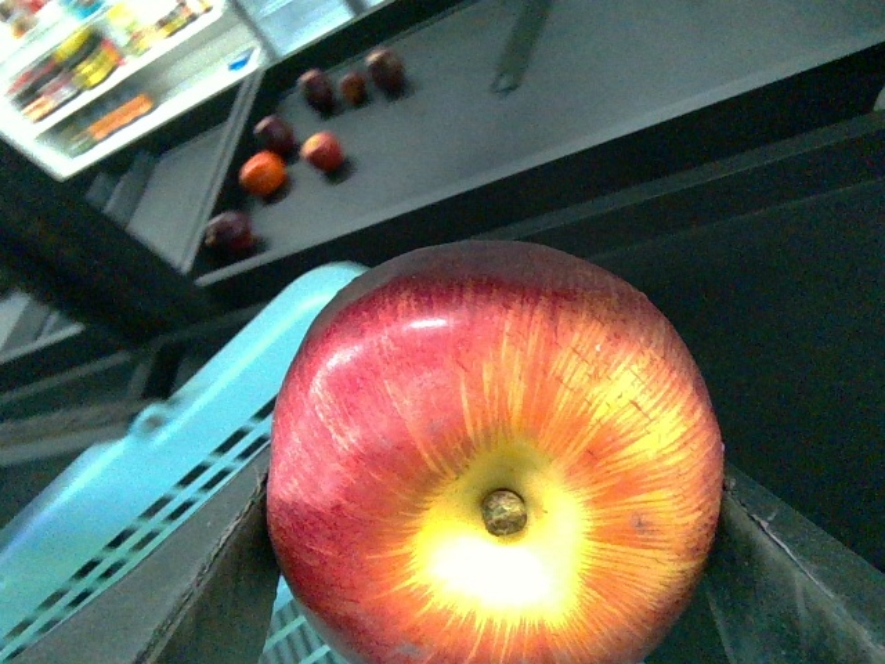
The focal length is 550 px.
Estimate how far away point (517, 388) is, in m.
0.067
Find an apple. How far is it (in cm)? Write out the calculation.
Pixel: (498, 443)
Endpoints: (271, 453), (723, 453)
Apparent size = 723 - 271 = 452 px
Physical size ≈ 6.2 cm
Depth = focal length * physical size / apparent size = 550 * 6.2 / 452 = 7.5 cm
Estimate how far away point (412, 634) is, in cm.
7.1
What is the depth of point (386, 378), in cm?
6.7
